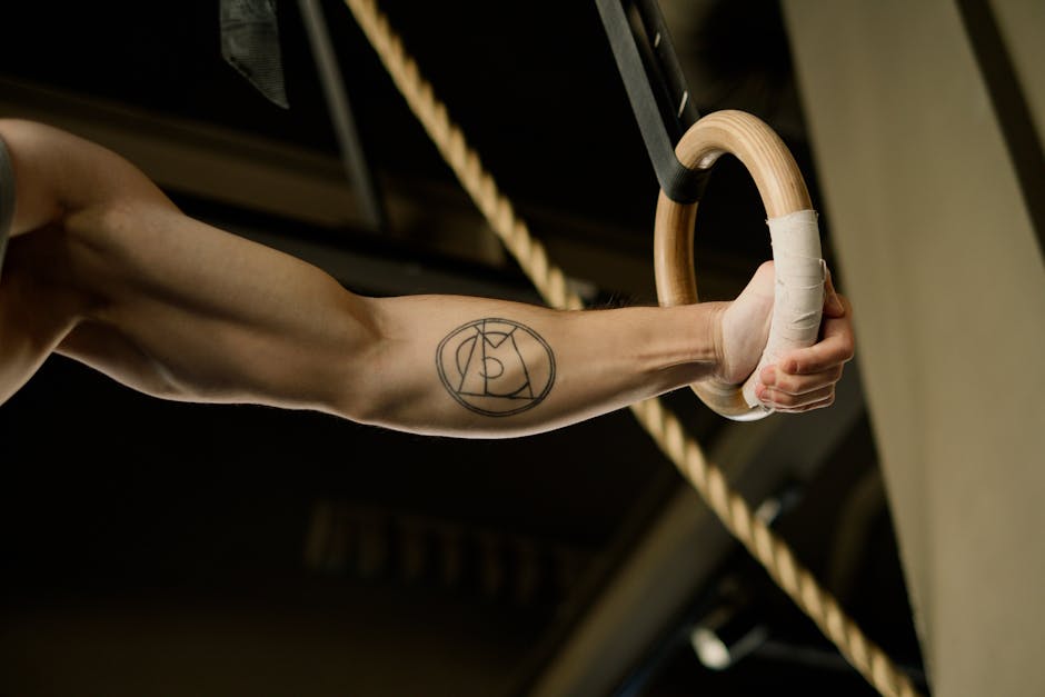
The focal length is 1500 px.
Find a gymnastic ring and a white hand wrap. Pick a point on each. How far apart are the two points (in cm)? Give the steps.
Gymnastic ring: at (776, 206), depth ≈ 108.0 cm
White hand wrap: at (793, 290), depth ≈ 107.0 cm
Gap across the image ≈ 6.2 cm
Depth gap = 108.0 - 107.0 = 1.0 cm
Straight-line distance = √(gap across the image² + depth gap²) = √(6.2² + 1.0²) = 6.3 cm
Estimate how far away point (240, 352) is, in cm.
112.0
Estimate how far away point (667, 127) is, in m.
1.211
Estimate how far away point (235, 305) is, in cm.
111.1
